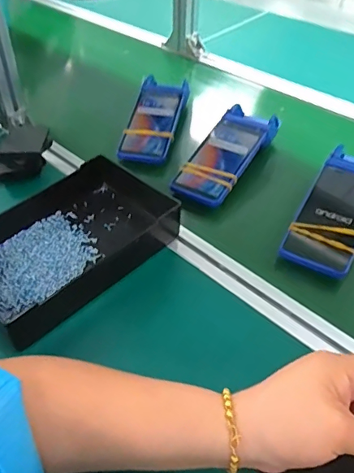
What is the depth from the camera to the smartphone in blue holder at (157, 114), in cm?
78.5
